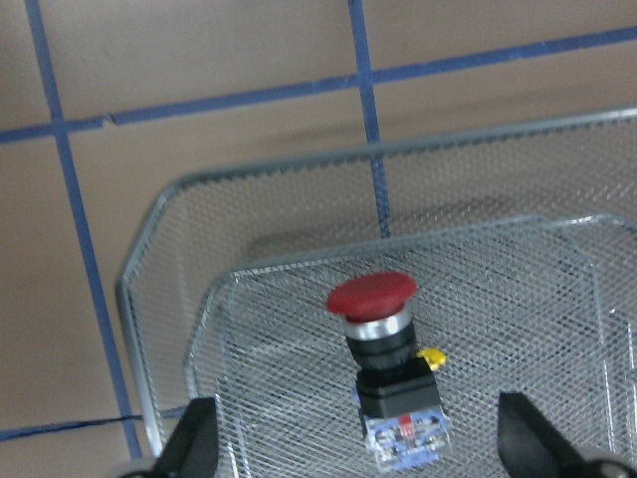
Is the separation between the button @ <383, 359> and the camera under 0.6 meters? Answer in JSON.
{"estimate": true}

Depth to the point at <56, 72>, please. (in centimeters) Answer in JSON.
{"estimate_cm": 35.5}

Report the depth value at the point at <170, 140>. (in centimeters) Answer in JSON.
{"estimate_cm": 36.1}

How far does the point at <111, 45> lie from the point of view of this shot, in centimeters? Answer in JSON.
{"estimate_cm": 35.2}

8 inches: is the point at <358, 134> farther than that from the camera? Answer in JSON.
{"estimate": true}

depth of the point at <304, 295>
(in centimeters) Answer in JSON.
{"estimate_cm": 36.0}

